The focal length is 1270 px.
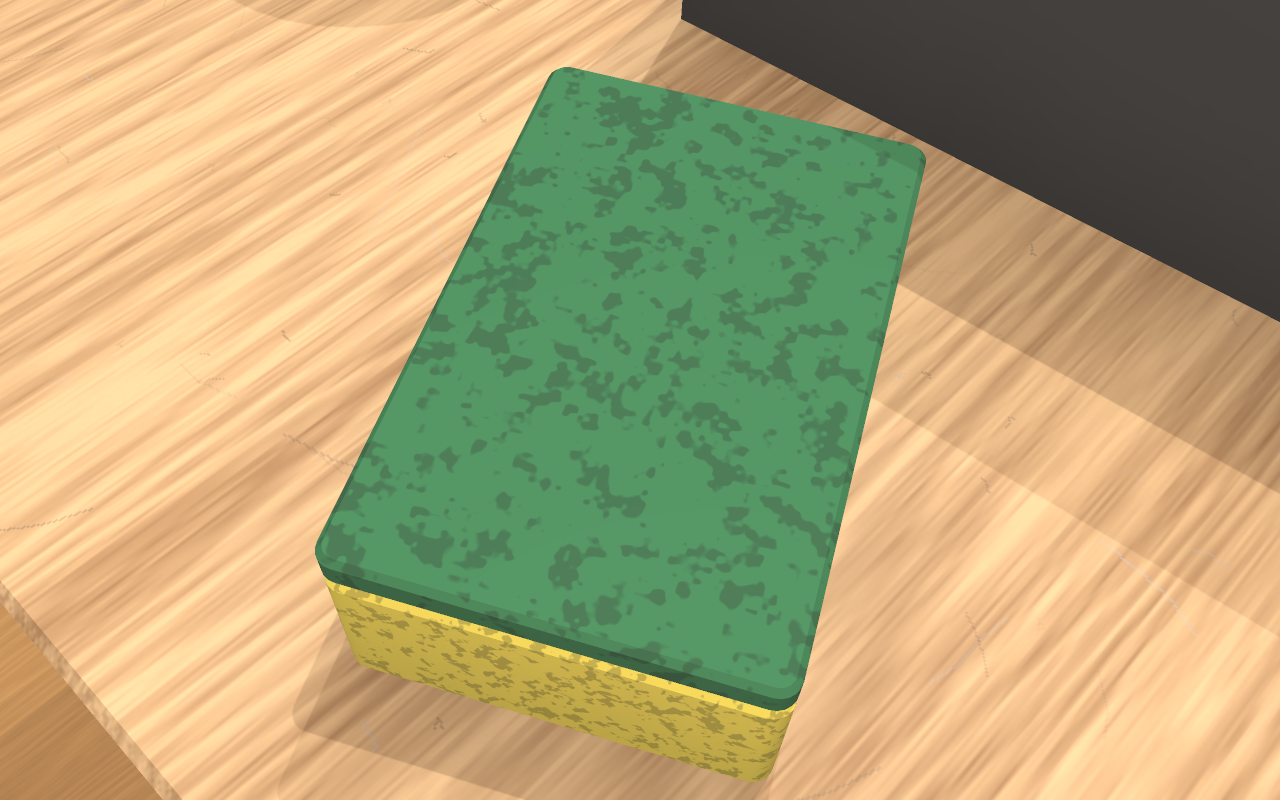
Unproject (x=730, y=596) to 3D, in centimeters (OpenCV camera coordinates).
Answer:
(1.2, 2.5, 16.2)

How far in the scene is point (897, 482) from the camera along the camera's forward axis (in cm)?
21.4

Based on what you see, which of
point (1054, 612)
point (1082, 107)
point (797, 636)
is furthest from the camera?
point (1082, 107)

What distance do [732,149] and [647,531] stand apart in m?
0.072

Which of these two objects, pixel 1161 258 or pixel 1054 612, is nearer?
pixel 1054 612

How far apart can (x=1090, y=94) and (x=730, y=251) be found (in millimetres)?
81

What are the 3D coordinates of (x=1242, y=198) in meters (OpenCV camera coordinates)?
(0.106, -0.035, 0.223)

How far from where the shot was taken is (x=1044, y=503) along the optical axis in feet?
0.697

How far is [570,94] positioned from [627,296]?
1.74 inches

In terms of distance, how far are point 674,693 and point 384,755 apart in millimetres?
49

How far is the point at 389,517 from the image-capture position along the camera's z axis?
0.167 m

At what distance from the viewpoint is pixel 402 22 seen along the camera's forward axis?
0.275 meters

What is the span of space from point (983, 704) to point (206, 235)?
16.1 centimetres

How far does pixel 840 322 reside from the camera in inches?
7.40

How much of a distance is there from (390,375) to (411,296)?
0.059ft

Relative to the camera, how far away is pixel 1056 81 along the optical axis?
231 millimetres

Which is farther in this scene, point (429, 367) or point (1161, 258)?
point (1161, 258)

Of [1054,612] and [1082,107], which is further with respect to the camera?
[1082,107]

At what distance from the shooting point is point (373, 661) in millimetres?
187

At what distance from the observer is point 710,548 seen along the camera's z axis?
16.6 cm

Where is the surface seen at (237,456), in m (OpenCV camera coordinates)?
(-0.067, 0.009, 0.212)

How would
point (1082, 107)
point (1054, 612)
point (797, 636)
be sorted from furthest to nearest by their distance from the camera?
1. point (1082, 107)
2. point (1054, 612)
3. point (797, 636)

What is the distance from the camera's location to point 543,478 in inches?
6.74
